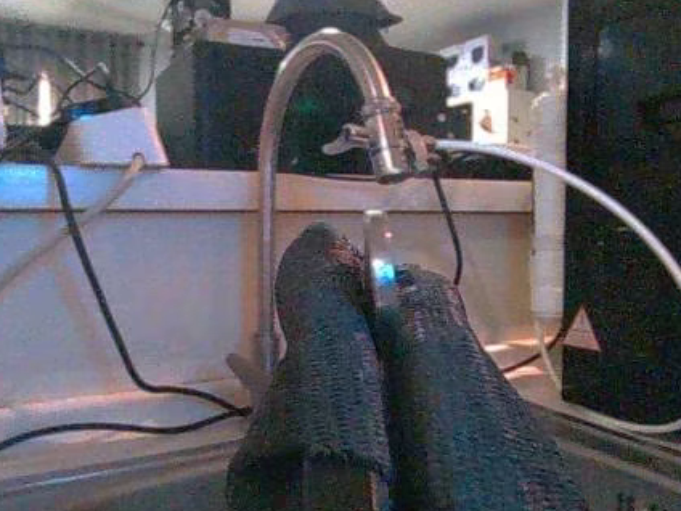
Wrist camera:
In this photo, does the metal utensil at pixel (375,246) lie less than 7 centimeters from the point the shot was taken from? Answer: No.
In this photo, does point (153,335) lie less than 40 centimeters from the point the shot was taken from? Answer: No.
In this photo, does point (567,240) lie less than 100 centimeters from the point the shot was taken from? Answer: Yes.
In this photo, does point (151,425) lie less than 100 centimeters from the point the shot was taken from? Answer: Yes.
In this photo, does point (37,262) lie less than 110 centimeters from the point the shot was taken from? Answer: Yes.
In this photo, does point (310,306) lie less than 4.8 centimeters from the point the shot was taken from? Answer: No.
